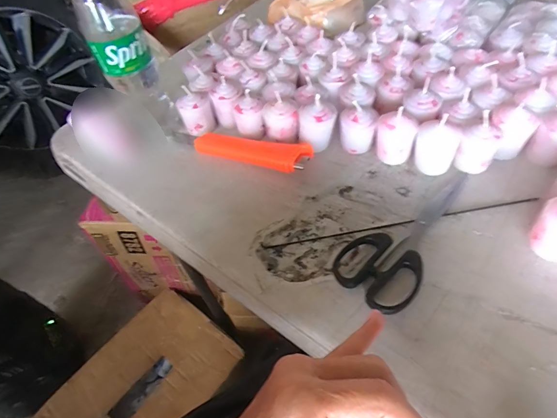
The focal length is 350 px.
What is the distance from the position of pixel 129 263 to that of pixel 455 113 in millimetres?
820

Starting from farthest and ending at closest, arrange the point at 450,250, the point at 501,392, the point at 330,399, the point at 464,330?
the point at 450,250 → the point at 464,330 → the point at 501,392 → the point at 330,399

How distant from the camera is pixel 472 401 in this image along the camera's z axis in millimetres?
232

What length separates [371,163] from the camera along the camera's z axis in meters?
0.376

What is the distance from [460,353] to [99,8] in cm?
42.9

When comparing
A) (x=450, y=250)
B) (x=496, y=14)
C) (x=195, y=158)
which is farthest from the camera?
(x=496, y=14)

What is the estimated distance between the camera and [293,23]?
489 mm

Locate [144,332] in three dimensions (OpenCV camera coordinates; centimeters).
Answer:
(-34.9, 32.2, 90.8)

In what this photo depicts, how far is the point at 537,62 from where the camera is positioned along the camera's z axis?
37.8 centimetres

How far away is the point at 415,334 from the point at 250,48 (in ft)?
1.280

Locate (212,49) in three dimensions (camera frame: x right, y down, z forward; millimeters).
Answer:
(-89, -214, 469)

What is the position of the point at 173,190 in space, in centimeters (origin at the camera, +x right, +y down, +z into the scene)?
(-11.8, -2.1, 39.0)

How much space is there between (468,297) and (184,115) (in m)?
0.342

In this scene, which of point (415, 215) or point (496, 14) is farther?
point (496, 14)

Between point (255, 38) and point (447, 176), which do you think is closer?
point (447, 176)

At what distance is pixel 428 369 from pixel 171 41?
81.8 centimetres

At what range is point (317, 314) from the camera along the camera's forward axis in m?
0.281

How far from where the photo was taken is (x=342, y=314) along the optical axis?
10.96 inches

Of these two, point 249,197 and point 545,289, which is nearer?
point 545,289

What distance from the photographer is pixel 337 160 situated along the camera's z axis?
1.256 feet

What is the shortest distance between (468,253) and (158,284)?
33.34 inches

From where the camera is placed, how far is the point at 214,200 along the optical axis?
360 mm

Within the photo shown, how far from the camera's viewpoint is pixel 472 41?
42.7 centimetres
